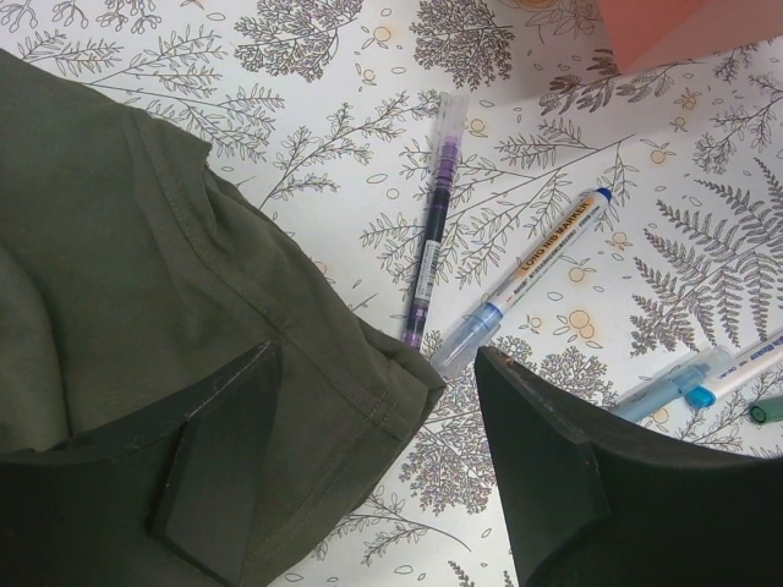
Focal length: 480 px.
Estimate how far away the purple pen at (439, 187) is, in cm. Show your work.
Physical span ~ 13.3 cm
Endpoints: (415, 347), (454, 96)
Apparent span = sqrt((454 - 415)**2 + (347 - 96)**2) = 254 px
Distance = focal length * physical span / apparent span = 480 * 13.3 / 254 = 25.1 cm
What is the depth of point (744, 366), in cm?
25.3
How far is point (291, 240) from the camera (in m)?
0.217
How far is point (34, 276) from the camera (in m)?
0.197
